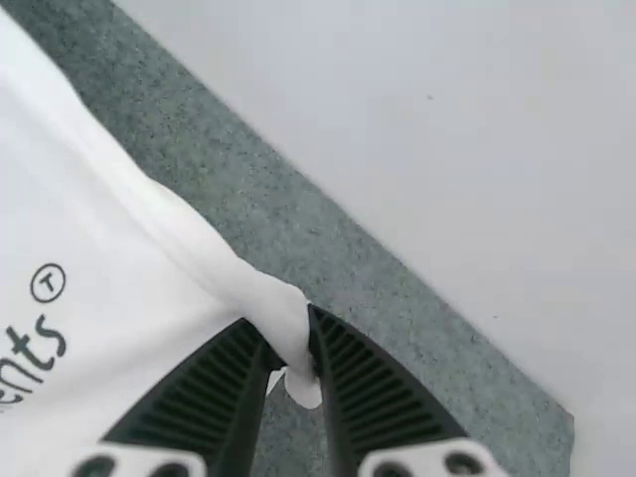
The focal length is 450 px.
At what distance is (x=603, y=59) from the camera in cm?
25.1

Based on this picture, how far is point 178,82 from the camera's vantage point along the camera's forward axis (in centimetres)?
34.6

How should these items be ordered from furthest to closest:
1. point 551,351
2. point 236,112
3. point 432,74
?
point 551,351, point 236,112, point 432,74

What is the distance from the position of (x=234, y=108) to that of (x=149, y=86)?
69 millimetres

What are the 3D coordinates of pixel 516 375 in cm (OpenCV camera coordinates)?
(20.7, 14.9, 49.4)

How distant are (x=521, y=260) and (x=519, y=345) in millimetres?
131

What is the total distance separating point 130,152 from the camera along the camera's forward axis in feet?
0.987

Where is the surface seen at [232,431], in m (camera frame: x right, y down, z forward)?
(-0.018, 0.037, 0.085)

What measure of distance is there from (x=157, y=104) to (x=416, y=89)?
0.187 meters

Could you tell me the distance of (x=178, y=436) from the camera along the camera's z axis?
81 millimetres

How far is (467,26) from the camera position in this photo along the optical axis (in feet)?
0.887

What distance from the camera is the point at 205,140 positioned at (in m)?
0.344

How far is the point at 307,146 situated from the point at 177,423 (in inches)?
12.64

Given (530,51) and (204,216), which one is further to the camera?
(204,216)

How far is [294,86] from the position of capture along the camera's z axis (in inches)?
13.90

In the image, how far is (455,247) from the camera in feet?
1.328

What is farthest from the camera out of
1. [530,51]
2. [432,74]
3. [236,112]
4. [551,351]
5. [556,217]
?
[551,351]

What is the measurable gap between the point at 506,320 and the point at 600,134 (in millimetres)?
223

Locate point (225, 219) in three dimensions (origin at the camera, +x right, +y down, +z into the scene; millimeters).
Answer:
(-76, -15, 329)

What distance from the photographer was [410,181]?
14.67 inches

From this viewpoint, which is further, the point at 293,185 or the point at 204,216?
the point at 293,185

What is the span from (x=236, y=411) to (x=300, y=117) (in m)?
0.308

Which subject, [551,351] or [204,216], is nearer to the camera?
[204,216]
